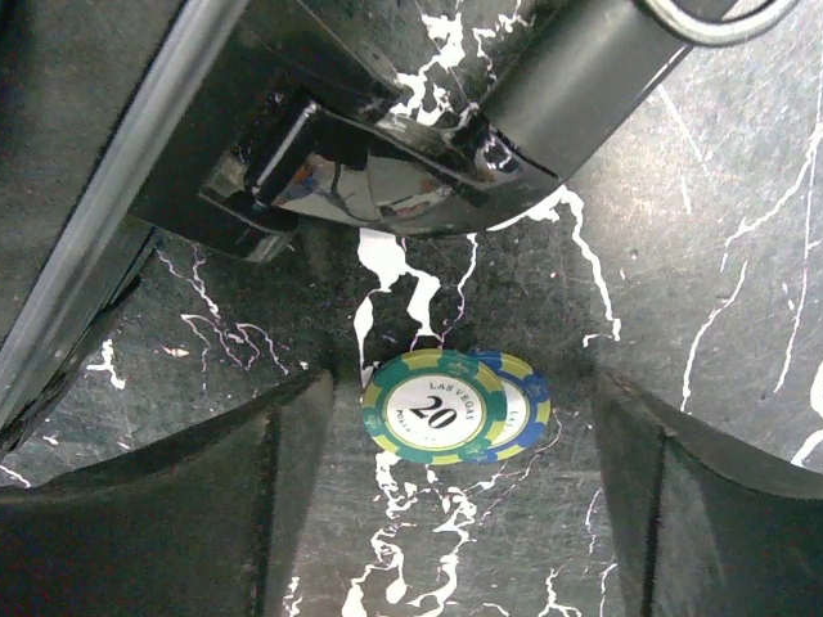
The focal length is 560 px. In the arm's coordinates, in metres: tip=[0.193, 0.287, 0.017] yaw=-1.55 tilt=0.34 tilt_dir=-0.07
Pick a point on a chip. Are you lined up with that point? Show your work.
Chip: at (436, 395)
Where the gripper would land: (458, 380)
Gap right in the image ≈ -0.006 m
Gap up in the image ≈ -0.003 m
Image right, in the arm's axes = (cos(yaw), sin(yaw)) = (cos(-1.55), sin(-1.55)) = (0.021, -1.000)
Image up, in the arm's axes = (-sin(yaw), cos(yaw)) = (1.000, 0.021)
Move = gap right × image right + gap up × image up = -0.006 × (0.021, -1.000) + (-0.003) × (1.000, 0.021) = (-0.003, 0.006) m
Target = tip + move = (0.193, 0.287) + (-0.003, 0.006) = (0.190, 0.293) m
Distance to move = √((-0.003)² + 0.006²) = 0.007 m
Lined up (within 0.02 m)? 0.007 < 0.02, so yes
